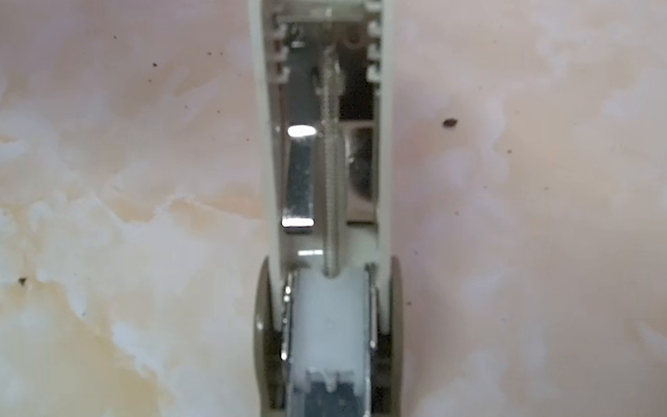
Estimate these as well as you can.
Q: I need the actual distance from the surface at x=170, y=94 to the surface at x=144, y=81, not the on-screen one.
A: Somewhere around 0.012 m.
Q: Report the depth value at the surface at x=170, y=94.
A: That's 0.163 m.
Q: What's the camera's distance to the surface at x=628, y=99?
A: Approximately 0.148 m.
